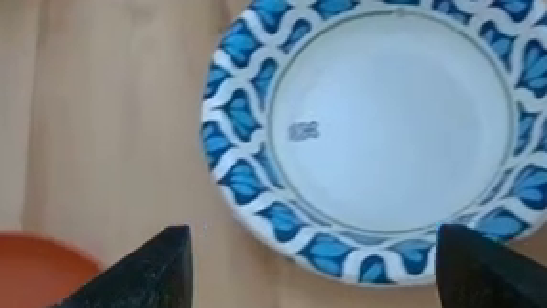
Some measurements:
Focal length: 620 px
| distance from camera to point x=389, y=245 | 11.0 in |
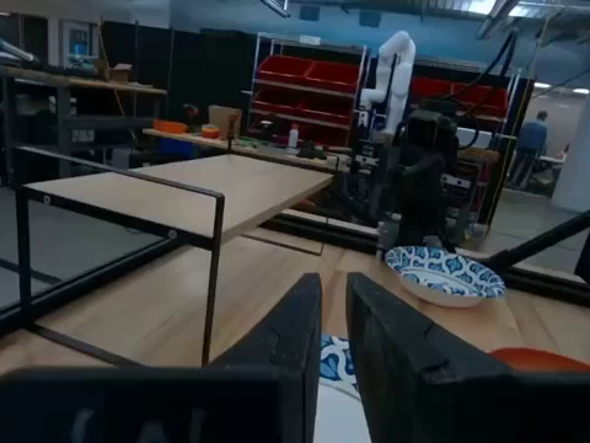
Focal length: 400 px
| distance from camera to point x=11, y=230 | 111.6 in |
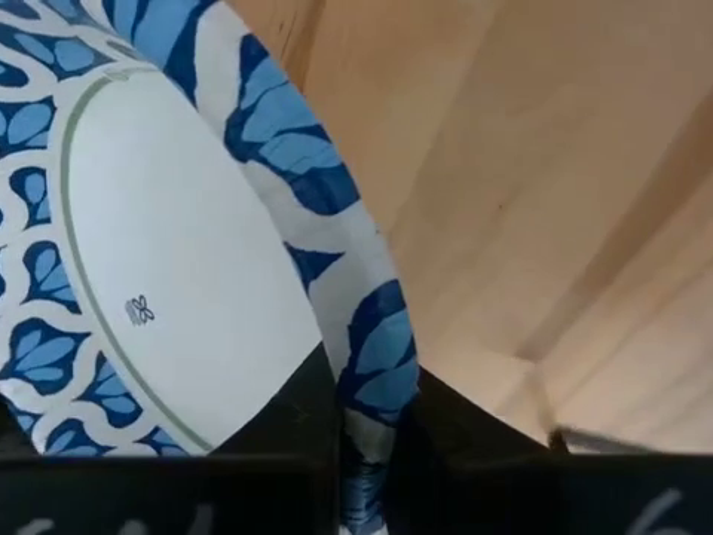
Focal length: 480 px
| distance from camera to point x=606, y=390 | 9.4 in |
